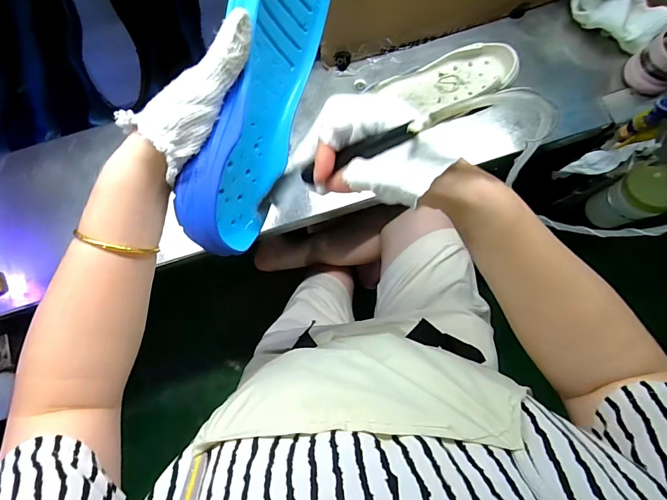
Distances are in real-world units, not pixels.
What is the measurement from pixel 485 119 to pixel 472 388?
1.475 ft

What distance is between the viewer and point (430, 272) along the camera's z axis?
57.6 centimetres

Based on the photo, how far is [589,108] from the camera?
586mm

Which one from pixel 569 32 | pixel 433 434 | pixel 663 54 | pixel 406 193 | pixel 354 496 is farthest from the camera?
pixel 569 32

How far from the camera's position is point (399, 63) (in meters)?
0.596

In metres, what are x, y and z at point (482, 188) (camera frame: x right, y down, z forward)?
(0.099, -0.041, 0.259)

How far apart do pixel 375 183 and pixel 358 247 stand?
0.450 metres

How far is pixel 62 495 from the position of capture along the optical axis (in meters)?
0.212

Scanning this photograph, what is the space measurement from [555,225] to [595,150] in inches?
10.42

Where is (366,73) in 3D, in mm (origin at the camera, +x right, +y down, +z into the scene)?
(50, -274, 587)

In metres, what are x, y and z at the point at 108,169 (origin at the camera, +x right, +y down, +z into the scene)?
(-0.164, -0.059, 0.269)

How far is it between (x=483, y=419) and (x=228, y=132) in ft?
0.831

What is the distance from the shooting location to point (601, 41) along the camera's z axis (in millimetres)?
596

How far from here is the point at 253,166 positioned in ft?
1.100

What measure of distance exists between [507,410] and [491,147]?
1.451 feet

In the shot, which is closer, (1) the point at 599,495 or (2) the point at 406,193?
(1) the point at 599,495

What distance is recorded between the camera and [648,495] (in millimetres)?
190

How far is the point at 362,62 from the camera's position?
0.587m

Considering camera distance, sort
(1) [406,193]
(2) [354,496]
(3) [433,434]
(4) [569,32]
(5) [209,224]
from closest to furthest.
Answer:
1. (2) [354,496]
2. (3) [433,434]
3. (1) [406,193]
4. (5) [209,224]
5. (4) [569,32]

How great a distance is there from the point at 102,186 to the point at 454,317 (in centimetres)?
47.6

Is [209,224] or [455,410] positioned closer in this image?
[455,410]

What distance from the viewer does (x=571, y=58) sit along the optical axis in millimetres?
600

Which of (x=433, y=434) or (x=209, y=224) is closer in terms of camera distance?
(x=433, y=434)
